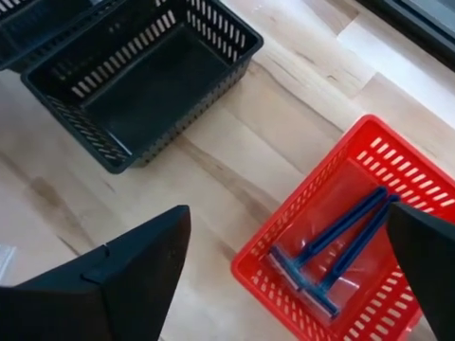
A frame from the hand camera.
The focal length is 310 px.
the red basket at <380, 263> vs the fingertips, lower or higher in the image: Lower.
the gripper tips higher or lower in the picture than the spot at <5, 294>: Higher.
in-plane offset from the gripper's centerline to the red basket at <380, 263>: 8 centimetres to the right and 11 centimetres down.
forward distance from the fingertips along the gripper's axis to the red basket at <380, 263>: 12 centimetres.
